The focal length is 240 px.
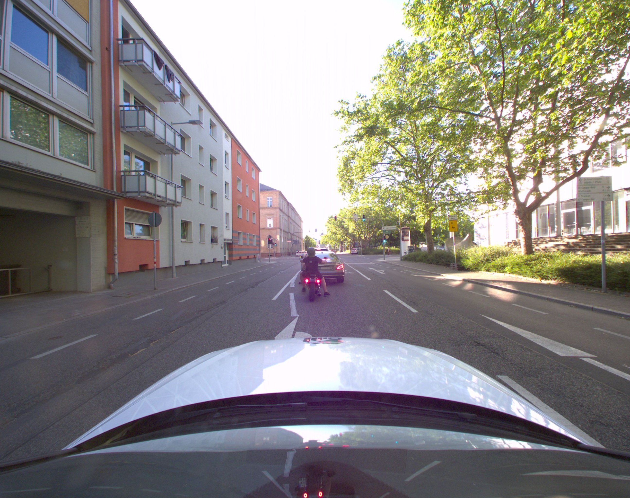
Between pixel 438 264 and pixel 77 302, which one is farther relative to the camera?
pixel 438 264

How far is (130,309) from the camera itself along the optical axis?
6797 mm

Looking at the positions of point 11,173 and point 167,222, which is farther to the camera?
point 167,222

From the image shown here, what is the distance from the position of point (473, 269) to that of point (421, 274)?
9.50ft

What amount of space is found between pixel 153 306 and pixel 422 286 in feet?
30.9

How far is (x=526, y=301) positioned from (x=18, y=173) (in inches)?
555

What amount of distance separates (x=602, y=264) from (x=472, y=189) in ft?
38.6

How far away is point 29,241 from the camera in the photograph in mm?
9073

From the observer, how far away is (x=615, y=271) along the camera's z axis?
7218 millimetres

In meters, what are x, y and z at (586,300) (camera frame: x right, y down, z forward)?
(7.19, 1.42, 6.34)

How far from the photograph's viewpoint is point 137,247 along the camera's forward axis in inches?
428

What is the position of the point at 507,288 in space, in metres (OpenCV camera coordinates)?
(6.93, 1.48, 8.67)

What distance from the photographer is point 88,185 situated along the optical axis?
7.86 m

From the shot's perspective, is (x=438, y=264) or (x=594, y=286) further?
(x=438, y=264)

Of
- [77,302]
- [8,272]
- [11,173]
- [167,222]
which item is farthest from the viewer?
[167,222]

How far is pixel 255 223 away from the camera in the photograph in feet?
97.5

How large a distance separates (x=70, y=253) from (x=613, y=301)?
17.6 metres

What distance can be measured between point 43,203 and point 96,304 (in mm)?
3924

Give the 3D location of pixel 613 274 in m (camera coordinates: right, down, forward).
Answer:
(8.89, 0.80, 7.13)

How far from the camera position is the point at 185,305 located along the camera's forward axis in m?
6.96

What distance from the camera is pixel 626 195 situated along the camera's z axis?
55.7 ft

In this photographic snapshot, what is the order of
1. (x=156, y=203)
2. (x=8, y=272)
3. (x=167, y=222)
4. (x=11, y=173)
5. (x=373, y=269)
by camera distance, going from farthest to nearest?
1. (x=373, y=269)
2. (x=167, y=222)
3. (x=156, y=203)
4. (x=8, y=272)
5. (x=11, y=173)

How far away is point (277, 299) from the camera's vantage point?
24.0 ft
